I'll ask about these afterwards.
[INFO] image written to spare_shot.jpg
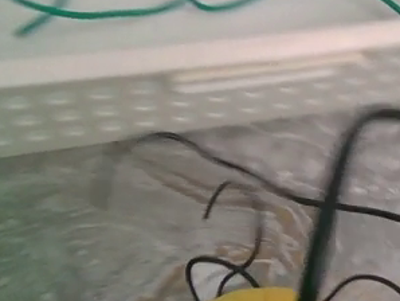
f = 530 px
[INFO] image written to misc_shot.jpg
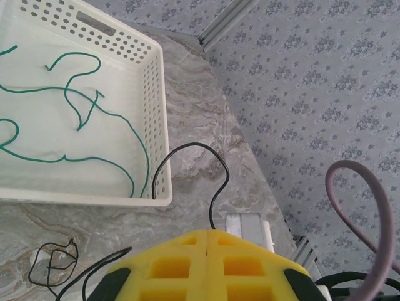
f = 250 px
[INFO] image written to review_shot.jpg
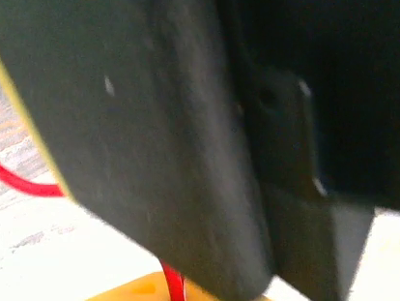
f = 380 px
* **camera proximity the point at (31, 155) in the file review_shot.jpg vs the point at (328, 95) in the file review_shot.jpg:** point at (328, 95) in the file review_shot.jpg
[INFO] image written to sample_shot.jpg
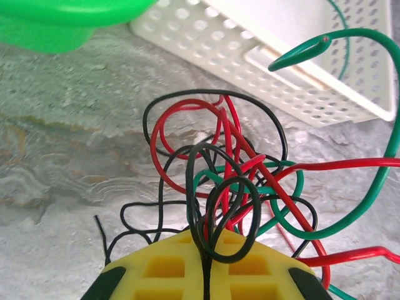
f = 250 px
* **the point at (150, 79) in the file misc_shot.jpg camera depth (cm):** 51
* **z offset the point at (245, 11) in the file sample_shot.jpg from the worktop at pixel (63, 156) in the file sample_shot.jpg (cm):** 11
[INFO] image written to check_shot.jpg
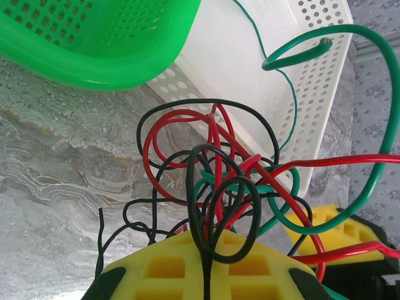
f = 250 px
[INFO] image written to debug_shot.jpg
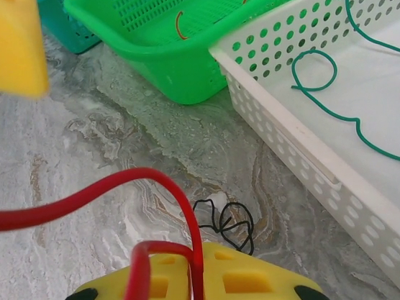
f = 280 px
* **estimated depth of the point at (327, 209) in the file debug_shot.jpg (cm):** 21
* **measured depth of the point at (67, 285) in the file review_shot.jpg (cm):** 15
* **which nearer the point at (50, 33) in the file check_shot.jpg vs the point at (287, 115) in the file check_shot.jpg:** point at (50, 33) in the file check_shot.jpg
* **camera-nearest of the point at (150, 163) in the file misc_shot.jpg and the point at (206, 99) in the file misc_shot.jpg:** point at (150, 163) in the file misc_shot.jpg
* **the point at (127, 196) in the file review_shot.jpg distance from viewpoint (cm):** 5
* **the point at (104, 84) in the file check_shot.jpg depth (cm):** 13
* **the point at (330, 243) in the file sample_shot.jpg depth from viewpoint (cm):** 28
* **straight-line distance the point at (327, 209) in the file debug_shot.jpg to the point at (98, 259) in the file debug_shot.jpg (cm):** 19
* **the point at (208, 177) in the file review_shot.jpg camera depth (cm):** 4
